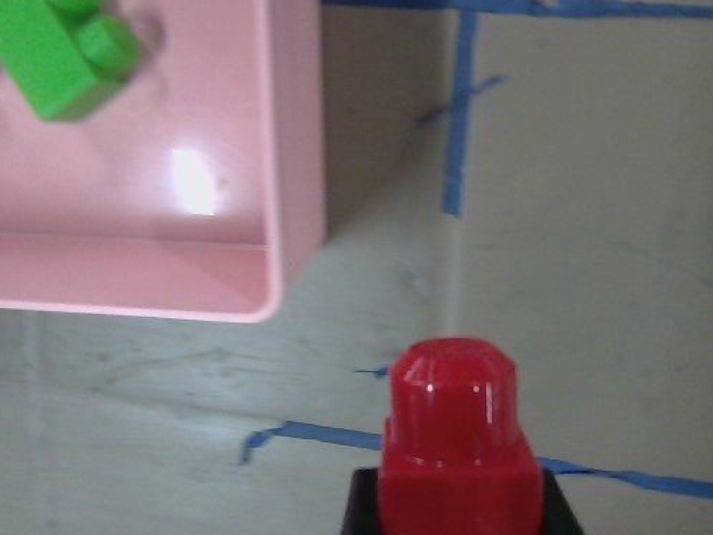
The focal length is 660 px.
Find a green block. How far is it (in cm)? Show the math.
Location: (69, 54)
Edges: (9, 72), (99, 9)
Size in the image = √((99 − 9)² + (72 − 9)²) = 110 px
True size ≈ 5.4 cm
Distance from the camera = focal length × true size / size in the image = 660 × 5.4 / 110 = 32.4 cm
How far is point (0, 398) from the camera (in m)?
0.416
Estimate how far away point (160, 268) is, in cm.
32.4
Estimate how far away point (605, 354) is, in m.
0.350
